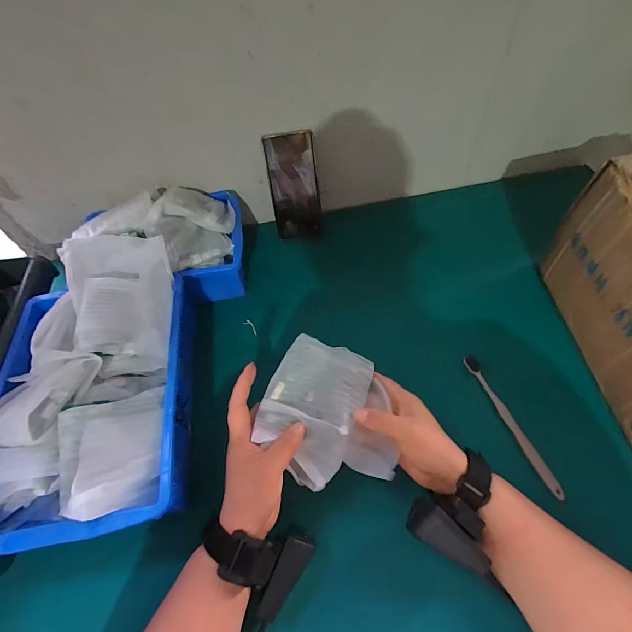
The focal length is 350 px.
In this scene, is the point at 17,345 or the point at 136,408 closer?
the point at 136,408

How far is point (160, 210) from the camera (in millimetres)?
480

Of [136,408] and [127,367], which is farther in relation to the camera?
[127,367]

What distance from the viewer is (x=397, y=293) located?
21.36 inches

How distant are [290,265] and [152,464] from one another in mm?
337

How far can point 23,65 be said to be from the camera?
0.451 m

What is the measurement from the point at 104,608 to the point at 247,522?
0.187 m

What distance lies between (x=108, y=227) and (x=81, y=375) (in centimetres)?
22.7

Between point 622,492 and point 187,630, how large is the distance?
42.9 cm

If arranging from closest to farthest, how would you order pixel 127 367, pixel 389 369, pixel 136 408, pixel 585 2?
1. pixel 136 408
2. pixel 127 367
3. pixel 389 369
4. pixel 585 2

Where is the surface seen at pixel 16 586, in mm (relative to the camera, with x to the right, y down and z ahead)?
(-304, 275, 355)

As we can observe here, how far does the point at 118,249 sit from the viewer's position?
43.3cm

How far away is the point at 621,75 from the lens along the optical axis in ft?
1.871

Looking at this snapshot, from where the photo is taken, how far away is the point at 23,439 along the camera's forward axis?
310 mm

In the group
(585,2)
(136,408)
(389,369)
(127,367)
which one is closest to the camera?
(136,408)

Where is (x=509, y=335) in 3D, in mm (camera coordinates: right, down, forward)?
(259, 27, 468)

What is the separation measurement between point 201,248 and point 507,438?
45.1cm

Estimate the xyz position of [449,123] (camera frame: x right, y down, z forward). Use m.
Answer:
(0.208, -0.300, 0.547)

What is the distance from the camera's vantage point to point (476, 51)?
1.573 ft

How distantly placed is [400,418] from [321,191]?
0.382 m

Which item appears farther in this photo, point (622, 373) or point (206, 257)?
point (206, 257)

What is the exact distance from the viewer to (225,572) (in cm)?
28.2

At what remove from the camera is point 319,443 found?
344 millimetres
